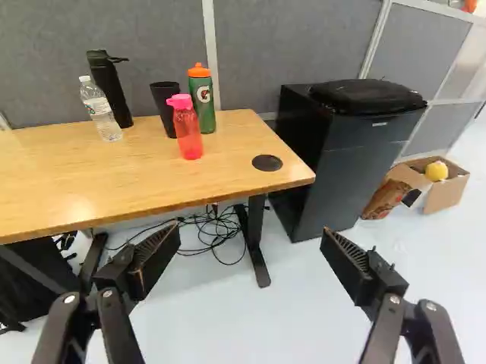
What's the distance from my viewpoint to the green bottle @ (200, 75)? 58.7 cm
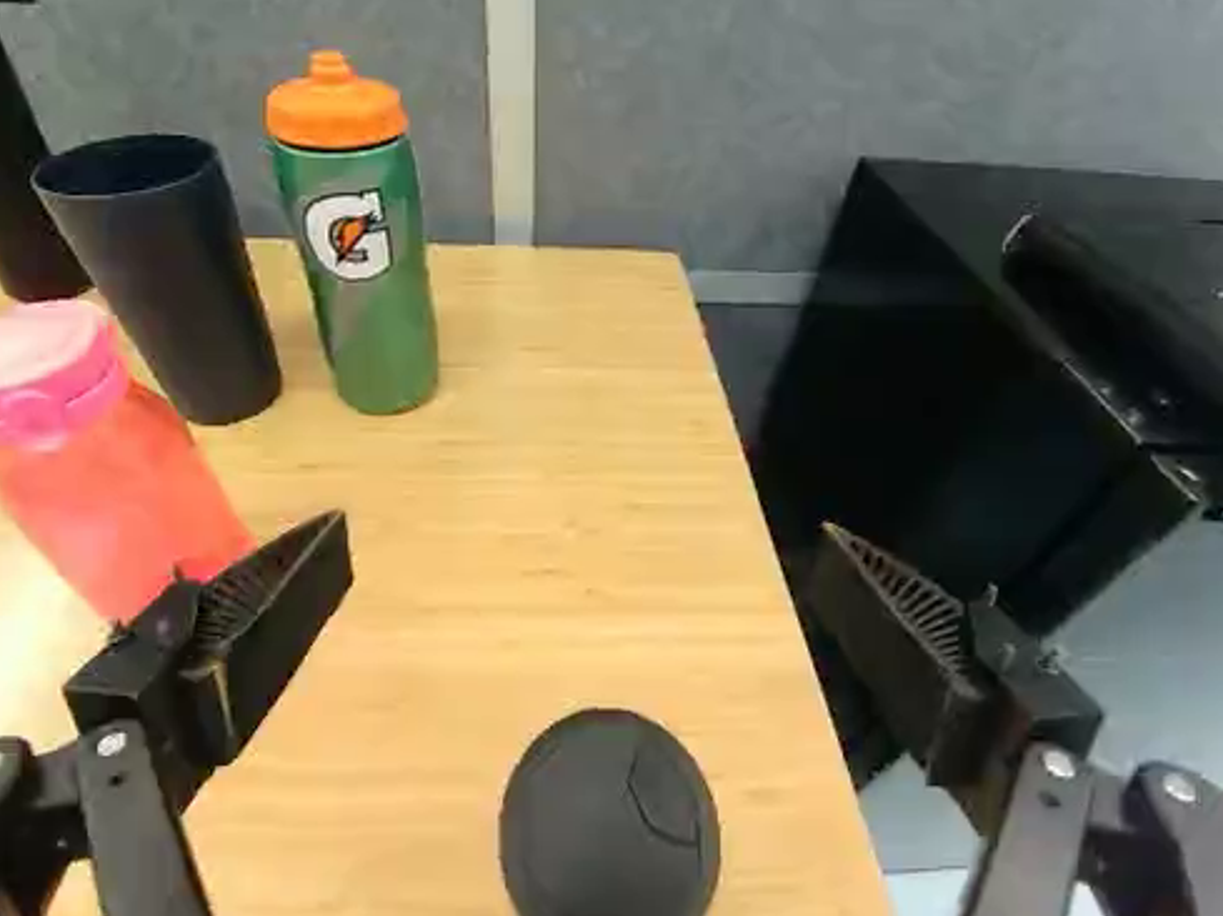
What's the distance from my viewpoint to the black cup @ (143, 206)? 31.1 cm
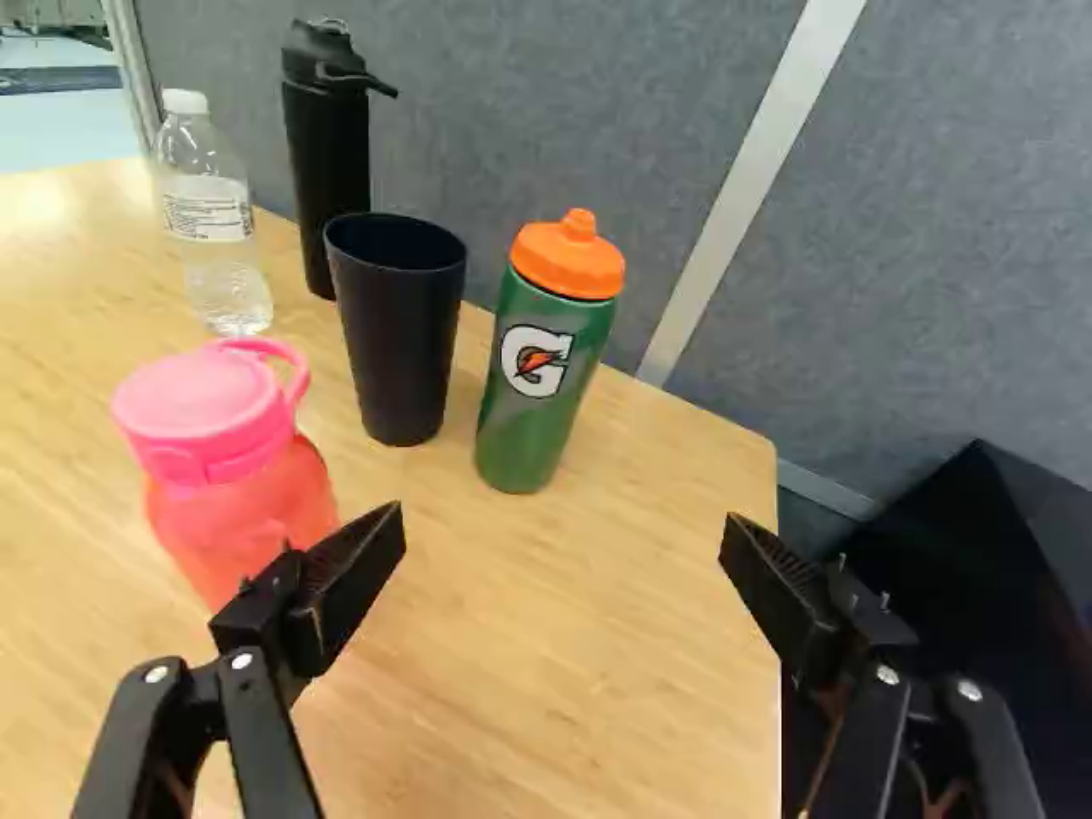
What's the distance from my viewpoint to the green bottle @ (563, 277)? 23.3 cm
